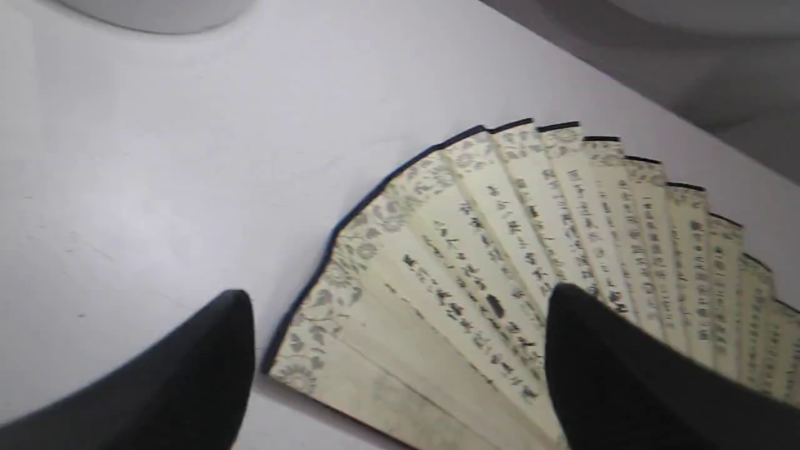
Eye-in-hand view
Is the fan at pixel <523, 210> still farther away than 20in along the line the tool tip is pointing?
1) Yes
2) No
2
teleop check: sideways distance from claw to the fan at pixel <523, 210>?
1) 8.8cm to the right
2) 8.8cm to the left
1
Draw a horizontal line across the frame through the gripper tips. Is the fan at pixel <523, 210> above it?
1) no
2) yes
2
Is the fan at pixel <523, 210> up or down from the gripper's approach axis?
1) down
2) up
1
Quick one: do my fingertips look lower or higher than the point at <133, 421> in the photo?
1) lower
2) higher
2
